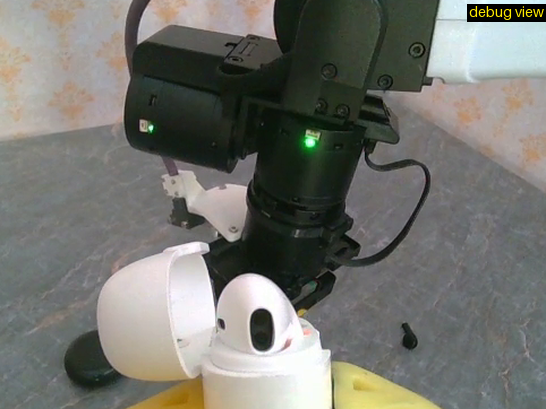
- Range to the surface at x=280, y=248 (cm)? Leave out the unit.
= 26.2
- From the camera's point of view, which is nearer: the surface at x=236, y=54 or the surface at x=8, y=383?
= surface at x=236, y=54
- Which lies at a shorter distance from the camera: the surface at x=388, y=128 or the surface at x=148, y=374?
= surface at x=148, y=374
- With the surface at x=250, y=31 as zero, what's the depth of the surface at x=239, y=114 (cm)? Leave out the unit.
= -49.8
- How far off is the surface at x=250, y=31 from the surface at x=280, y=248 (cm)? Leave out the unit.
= 55.6
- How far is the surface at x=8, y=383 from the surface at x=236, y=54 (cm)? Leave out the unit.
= 30.0
